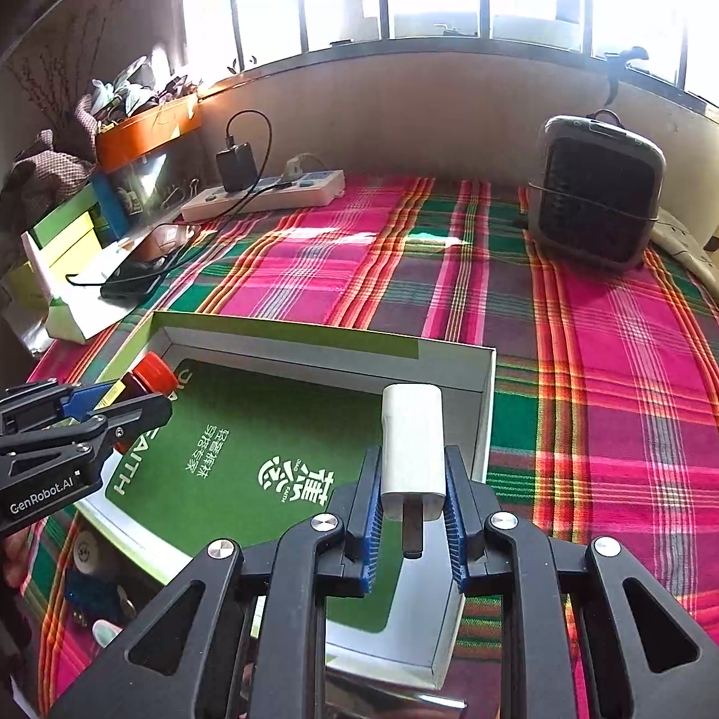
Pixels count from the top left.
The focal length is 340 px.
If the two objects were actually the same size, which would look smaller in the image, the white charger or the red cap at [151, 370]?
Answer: the red cap
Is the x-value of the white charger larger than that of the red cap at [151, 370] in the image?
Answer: yes
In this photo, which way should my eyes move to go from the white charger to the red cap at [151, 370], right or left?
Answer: left
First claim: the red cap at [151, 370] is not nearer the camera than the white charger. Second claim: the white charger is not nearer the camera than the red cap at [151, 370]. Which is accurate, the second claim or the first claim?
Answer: the first claim
